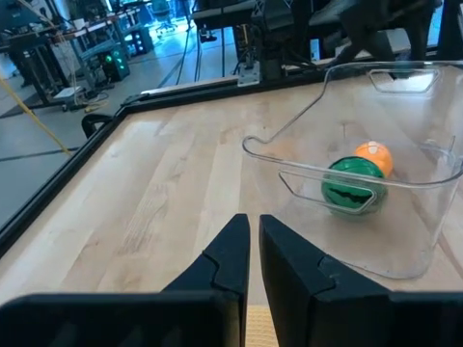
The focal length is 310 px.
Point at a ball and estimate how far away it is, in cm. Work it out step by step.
Location: (371, 150)
Edges: (361, 144), (393, 166)
Size in the image = sqrt((393 - 361)^2 + (166 - 144)^2) = 39 px
Actual size: about 4.4 cm
Depth = focal length * actual size / size in the image = 310 * 4.4 / 39 = 35.0 cm
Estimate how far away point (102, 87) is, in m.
3.94
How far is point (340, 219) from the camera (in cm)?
33.2
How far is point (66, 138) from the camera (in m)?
3.01
